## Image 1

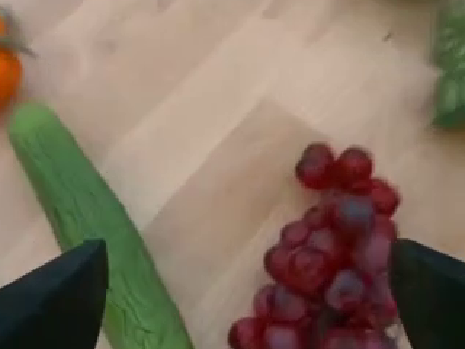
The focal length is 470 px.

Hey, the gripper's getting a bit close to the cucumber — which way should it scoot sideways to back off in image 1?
Right
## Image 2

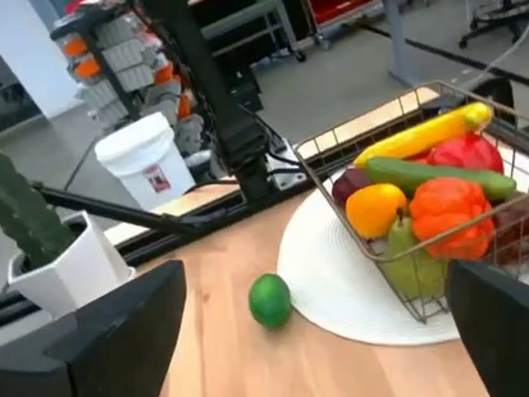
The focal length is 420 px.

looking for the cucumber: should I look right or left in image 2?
Right
